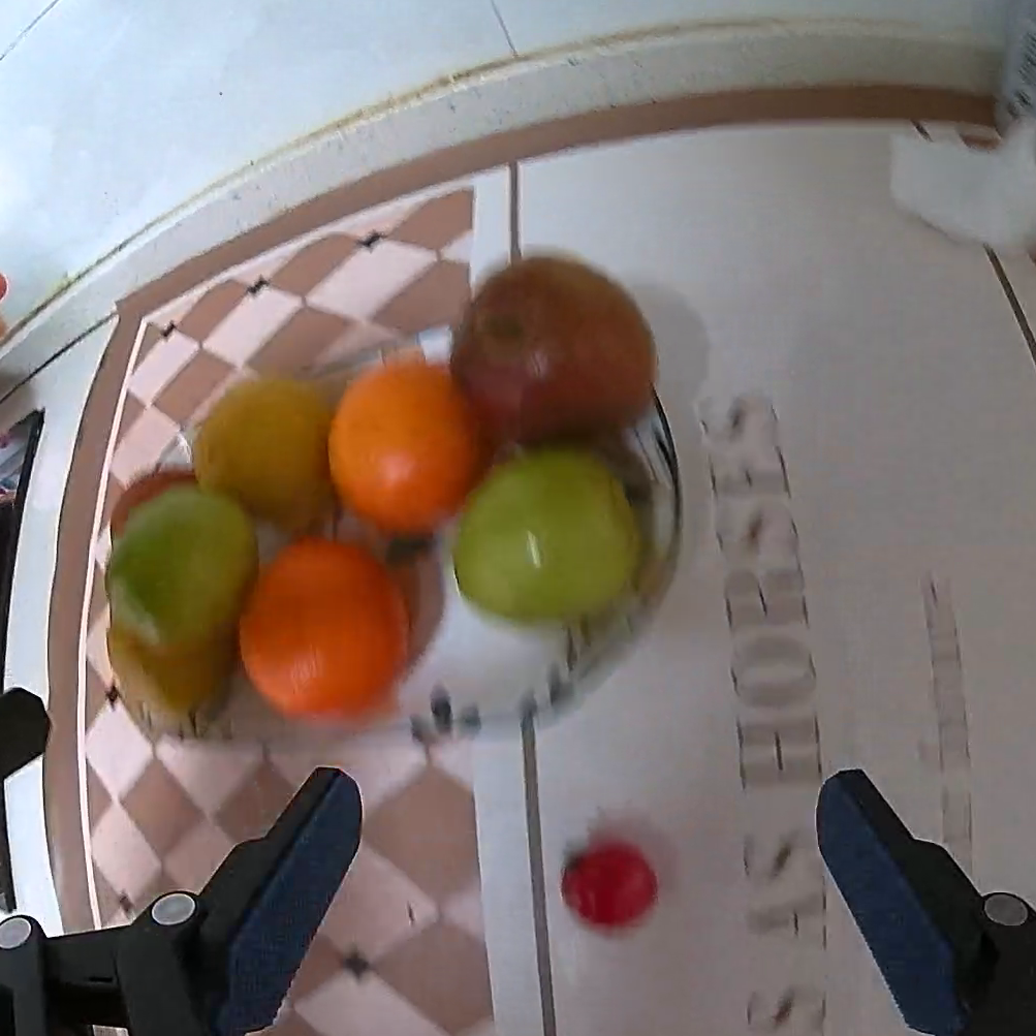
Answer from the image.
If the small red fruit located at [610, 886] were used as a stand-in for the size of the green fruit located at [547, 546], would that overestimate or underestimate the size of the green fruit located at [547, 546]? Underestimate.
Sorting the small red fruit located at [610, 886] and the orange located at [323, 625] by pixel x in ascending order, which comes first, the orange located at [323, 625] or the small red fruit located at [610, 886]? The orange.
Is it false that the green fruit located at [547, 546] is smaller than the small red fruit located at [610, 886] in real life? Yes.
Suppose the orange located at [323, 625] is moved to where the green fruit located at [547, 546] now sits. Which way does it go in the image, left or right? Right.
